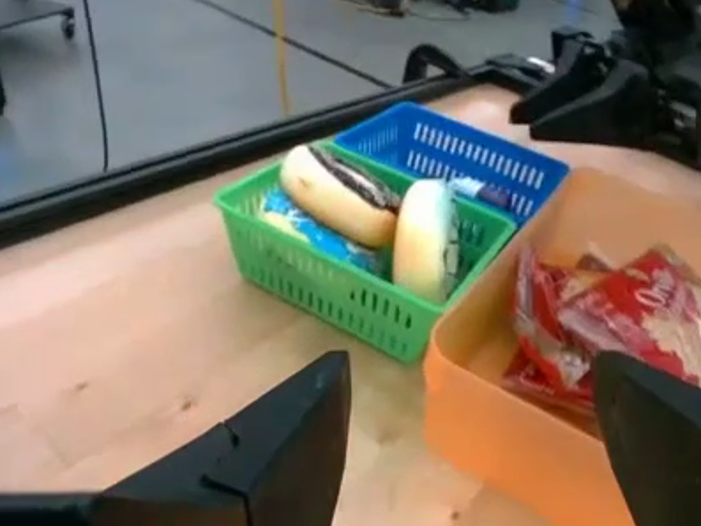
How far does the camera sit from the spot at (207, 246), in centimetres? 39.1
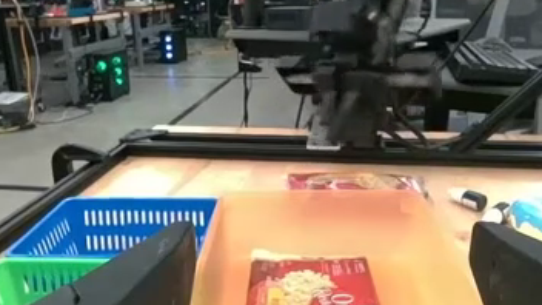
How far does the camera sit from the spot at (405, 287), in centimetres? 43.3
